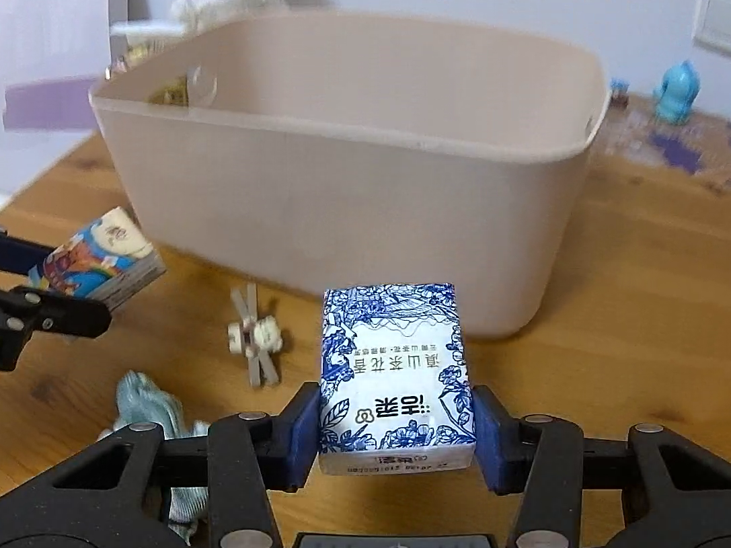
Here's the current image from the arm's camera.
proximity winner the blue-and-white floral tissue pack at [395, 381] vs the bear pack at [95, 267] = blue-and-white floral tissue pack
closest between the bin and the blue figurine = bin
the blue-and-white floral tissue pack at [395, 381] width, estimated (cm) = 4.2
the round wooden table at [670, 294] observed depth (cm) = 29.4
